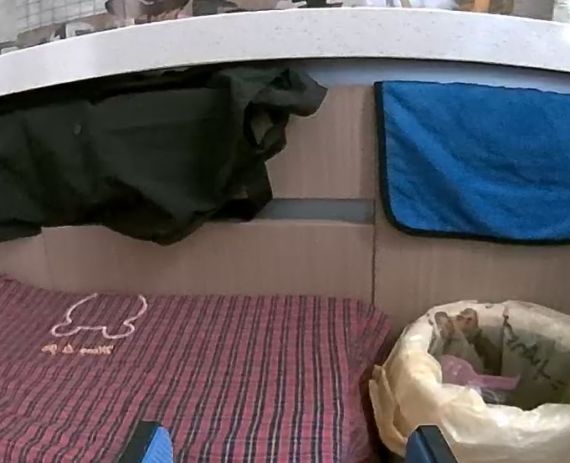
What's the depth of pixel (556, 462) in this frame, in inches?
14.0
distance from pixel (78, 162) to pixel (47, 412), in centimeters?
29.0
